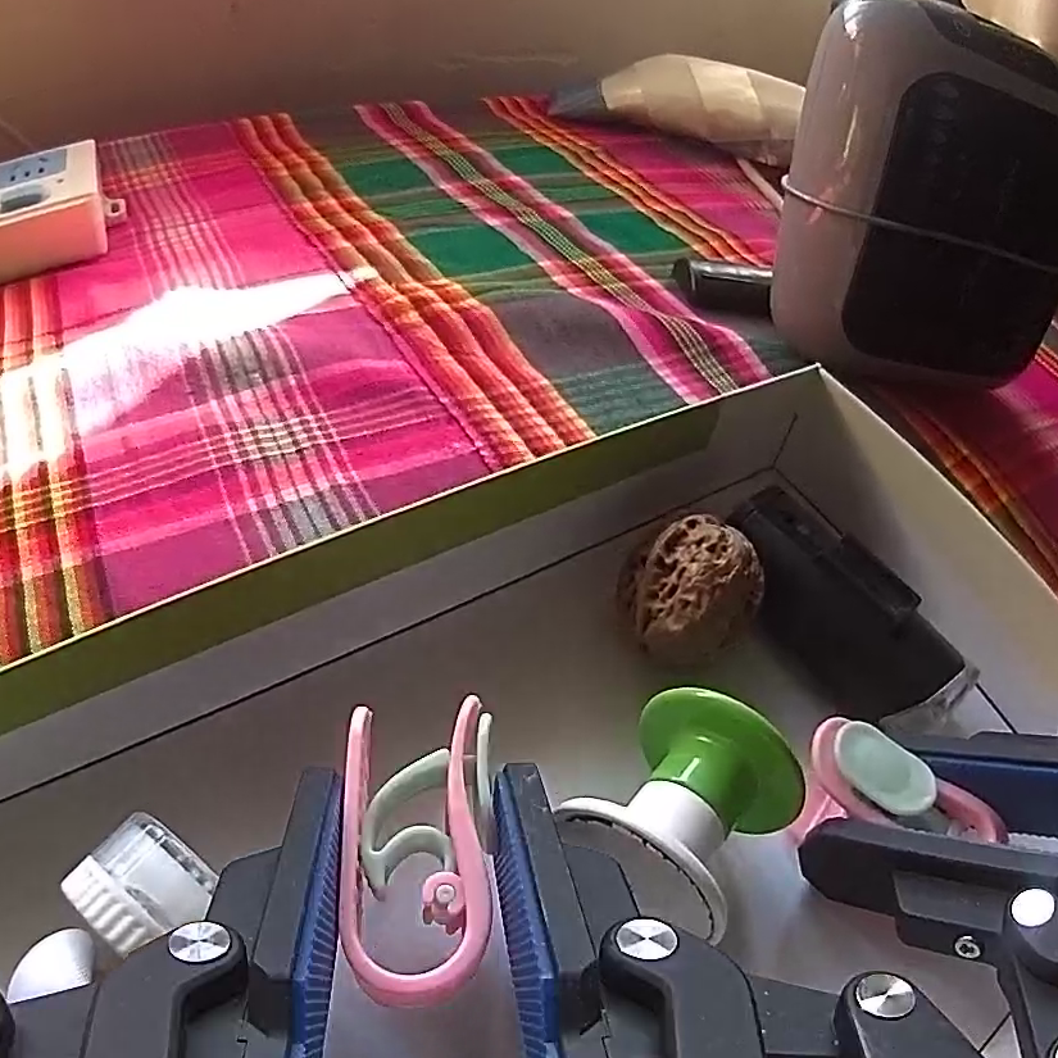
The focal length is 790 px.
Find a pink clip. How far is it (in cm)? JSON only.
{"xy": [454, 894], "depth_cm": 10.6}
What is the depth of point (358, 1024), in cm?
11.3
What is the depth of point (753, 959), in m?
0.12
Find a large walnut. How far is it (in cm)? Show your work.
Pixel: (689, 587)
Edges: (651, 537), (731, 639)
Size in the image = √((731 - 651)² + (639 - 537)²) = 130 px
Actual size ≈ 2.5 cm
Depth = focal length · actual size / size in the image = 790 · 2.5 / 130 = 15.2 cm
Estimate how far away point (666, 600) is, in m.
0.14
